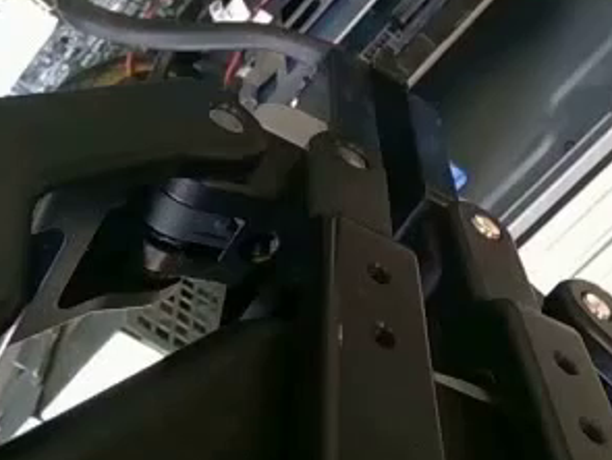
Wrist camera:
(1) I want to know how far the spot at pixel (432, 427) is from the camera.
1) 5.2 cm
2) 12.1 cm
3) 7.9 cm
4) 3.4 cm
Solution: 3
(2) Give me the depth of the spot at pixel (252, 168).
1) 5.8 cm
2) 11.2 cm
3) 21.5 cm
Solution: 2
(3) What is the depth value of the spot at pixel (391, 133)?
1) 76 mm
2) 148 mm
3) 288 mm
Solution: 2
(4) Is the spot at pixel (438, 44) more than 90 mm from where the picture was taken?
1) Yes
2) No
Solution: 1
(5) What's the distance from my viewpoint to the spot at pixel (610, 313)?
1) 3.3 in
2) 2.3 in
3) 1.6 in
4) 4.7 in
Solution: 4
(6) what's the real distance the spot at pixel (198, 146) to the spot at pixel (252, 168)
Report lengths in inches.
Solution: 0.4 in
